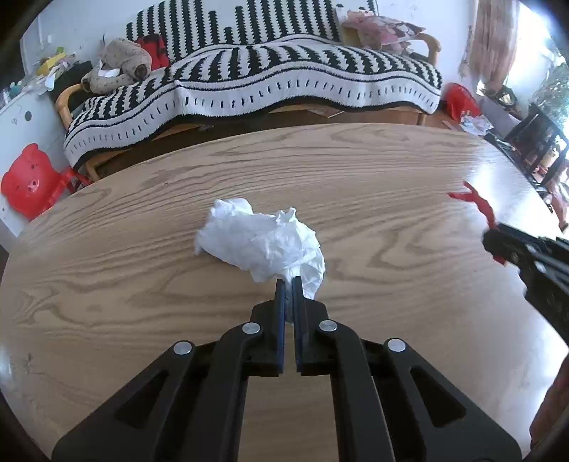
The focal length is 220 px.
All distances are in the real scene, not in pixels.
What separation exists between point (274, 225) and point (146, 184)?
7.81 inches

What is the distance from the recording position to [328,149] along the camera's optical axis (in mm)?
242

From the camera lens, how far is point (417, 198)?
0.639 ft

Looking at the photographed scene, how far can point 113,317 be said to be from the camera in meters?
0.132

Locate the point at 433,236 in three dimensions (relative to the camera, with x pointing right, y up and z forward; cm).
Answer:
(13.5, -0.6, 16.7)

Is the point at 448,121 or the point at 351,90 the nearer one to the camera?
the point at 351,90

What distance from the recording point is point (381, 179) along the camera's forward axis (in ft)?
0.690

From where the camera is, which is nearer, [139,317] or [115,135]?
[139,317]

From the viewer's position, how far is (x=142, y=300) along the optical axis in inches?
5.65

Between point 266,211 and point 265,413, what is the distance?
158 millimetres

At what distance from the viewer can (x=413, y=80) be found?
1.962 feet

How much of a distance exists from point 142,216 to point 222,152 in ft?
0.396

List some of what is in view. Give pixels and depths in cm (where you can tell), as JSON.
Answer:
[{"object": "crumpled white tissue", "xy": [262, 245], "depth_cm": 12.4}, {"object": "black-and-white striped blanket", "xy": [285, 78], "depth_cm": 57.7}, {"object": "plush toy", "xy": [120, 63]}, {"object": "red bag", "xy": [460, 99]}, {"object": "red bear-shaped stool", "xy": [32, 181]}, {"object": "red strip", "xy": [478, 204]}]

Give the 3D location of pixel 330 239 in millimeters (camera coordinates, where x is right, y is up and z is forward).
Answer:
(35, -7, 171)

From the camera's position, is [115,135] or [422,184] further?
[115,135]

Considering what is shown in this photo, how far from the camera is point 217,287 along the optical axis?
0.151m

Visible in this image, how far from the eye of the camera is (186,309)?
0.141 metres

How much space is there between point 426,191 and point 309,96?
1.969 ft
